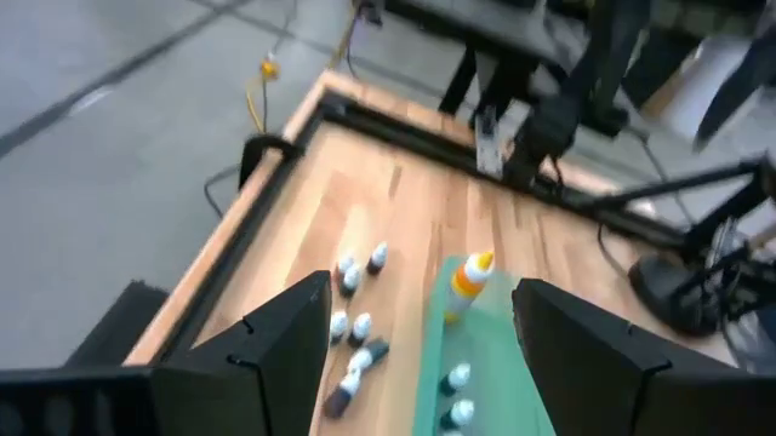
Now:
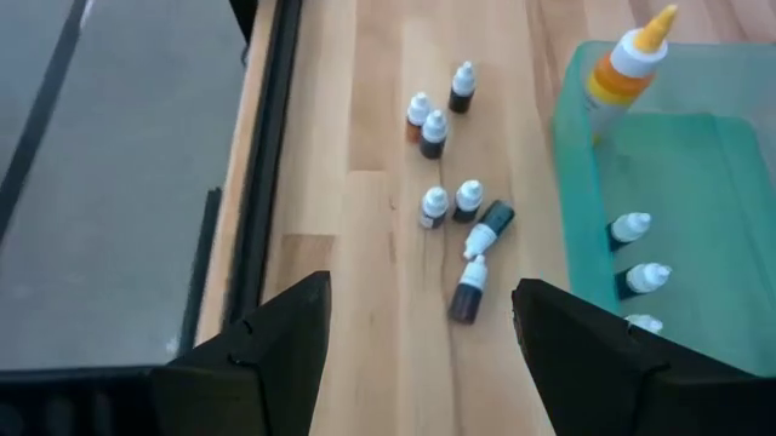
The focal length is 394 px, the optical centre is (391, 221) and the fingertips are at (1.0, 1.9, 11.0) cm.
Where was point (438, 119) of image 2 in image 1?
[356, 272]
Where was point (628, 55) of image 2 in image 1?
[471, 267]
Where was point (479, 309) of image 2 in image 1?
[346, 411]
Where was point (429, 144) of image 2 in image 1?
[345, 288]
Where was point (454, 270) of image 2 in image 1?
[336, 377]
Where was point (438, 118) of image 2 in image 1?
[356, 271]
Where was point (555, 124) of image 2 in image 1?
[430, 300]
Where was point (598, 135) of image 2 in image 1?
[453, 314]
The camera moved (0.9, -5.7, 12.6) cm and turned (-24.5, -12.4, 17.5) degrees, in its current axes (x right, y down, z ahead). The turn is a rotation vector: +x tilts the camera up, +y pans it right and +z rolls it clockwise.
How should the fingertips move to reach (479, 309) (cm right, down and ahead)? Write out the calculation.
In image 1: (346, 411)
Lens distortion: small
Without the rotation = (346, 411) rotated by (24.5, 12.4, -17.5) degrees = (461, 224)
Shift in y = 224 - 309 = -85 px
Pixels from centre = 224 - 221 = 3 px
Depth = (focal length × move down - pixels from centre × move ahead) / shift = (394 × (-5.7) - 3 × 12.6) / (-85) = (-2245.8 - 37.8) / (-85) = -2283.6 / (-85) = 26.9 cm
Right of the camera = (x - centre x) × depth / focal length = (479 - 391) × 26.9 / 394 = 6.0 cm
Down from the camera = (y - centre y) × depth / focal length = (309 - 221) × 26.9 / 394 = 6.0 cm
From the fingertips = (right, down, depth) - fingertips = (6.0, 6.0, 26.9) - (1.0, 1.9, 11.0) = (5.0, 4.1, 15.9) cm
If I closed now, would that point be between the fingertips? no
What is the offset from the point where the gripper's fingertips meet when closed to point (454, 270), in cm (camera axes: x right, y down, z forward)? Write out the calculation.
In image 1: (336, 377)
Lens distortion: small
Without the rotation = (336, 377) rotated by (24.5, 12.4, -17.5) degrees = (444, 199)
Shift in y = 199 - 270 = -71 px
Pixels from centre = 199 - 221 = -22 px
Depth = (focal length × move down - pixels from centre × move ahead) / shift = (394 × (-5.7) - (-22) × 12.6) / (-71) = (-2245.8 - (-277.2)) / (-71) = -1968.6 / (-71) = 27.7 cm
Right of the camera = (x - centre x) × depth / focal length = (454 - 391) × 27.7 / 394 = 4.4 cm
Down from the camera = (y - centre y) × depth / focal length = (270 - 221) × 27.7 / 394 = 3.4 cm
From the fingertips = (right, down, depth) - fingertips = (4.4, 3.4, 27.7) - (1.0, 1.9, 11.0) = (3.4, 1.5, 16.7) cm
If I closed now, would that point be between the fingertips? no
